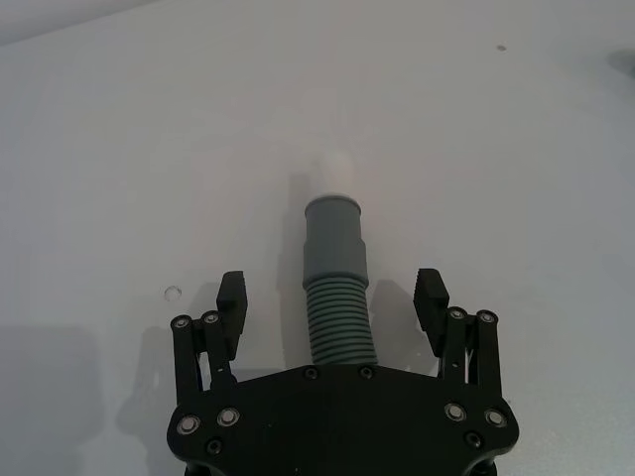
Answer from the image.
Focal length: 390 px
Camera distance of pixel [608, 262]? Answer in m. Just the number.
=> 0.214
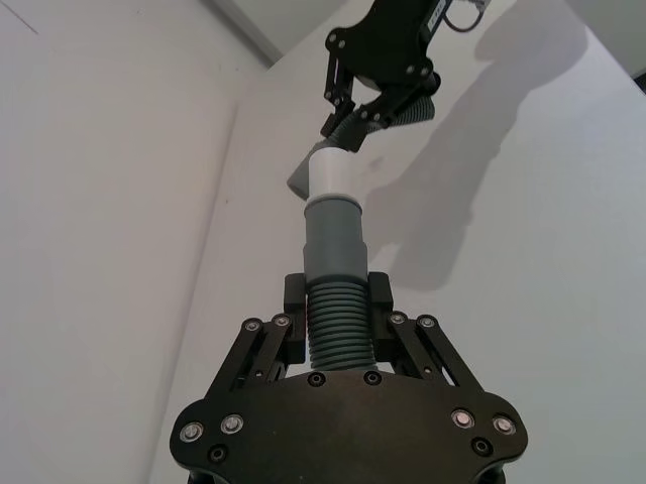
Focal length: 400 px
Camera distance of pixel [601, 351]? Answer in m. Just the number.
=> 0.223
